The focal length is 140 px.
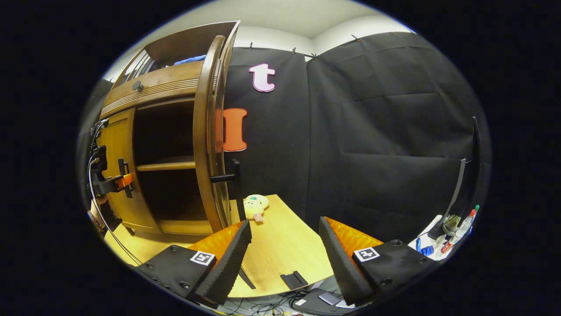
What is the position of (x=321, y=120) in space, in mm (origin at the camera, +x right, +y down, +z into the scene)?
(313, -358, 1017)

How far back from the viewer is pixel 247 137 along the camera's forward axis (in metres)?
0.982

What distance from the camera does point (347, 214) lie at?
0.820m

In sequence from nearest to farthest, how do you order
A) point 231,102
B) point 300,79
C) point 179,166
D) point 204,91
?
1. point 204,91
2. point 179,166
3. point 231,102
4. point 300,79

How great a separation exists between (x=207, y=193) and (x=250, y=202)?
69.7 centimetres

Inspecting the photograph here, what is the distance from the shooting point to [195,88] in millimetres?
287

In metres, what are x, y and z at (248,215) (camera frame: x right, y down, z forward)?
(-0.180, 0.335, 0.697)

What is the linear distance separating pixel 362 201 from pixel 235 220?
750mm

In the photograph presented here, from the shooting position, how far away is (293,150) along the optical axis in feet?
3.648

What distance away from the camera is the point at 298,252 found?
42.8 cm

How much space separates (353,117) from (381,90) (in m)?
0.289

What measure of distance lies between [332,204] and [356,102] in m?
0.833

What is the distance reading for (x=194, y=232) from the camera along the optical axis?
0.378 meters

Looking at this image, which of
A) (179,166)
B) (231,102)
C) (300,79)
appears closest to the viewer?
(179,166)

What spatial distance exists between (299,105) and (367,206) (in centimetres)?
98.6

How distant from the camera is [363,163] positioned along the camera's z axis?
2.417ft

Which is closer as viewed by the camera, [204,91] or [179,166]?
[204,91]

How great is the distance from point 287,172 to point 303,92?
2.585 ft

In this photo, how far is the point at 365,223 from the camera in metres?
0.690

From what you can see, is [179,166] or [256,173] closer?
[179,166]

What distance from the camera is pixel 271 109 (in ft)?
3.286

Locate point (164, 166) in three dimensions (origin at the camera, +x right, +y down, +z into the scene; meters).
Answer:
(-0.354, 0.017, 0.311)

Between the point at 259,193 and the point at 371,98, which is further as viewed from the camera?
the point at 259,193
